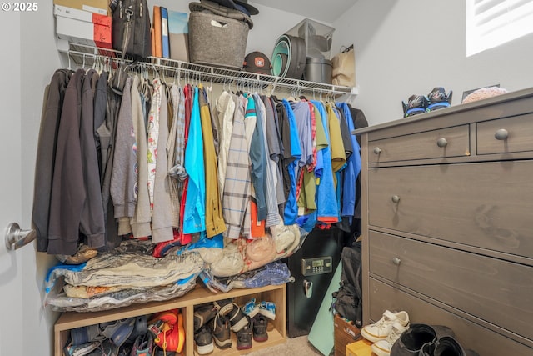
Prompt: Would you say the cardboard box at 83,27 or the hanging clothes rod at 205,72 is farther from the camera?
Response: hanging clothes rod

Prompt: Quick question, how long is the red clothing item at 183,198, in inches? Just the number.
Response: 31.5

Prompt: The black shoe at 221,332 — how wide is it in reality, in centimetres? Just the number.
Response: 8.8

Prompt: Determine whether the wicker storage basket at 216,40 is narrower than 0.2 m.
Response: no

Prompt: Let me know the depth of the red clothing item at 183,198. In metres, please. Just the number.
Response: 1.419

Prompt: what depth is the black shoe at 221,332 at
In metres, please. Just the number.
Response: 1.638

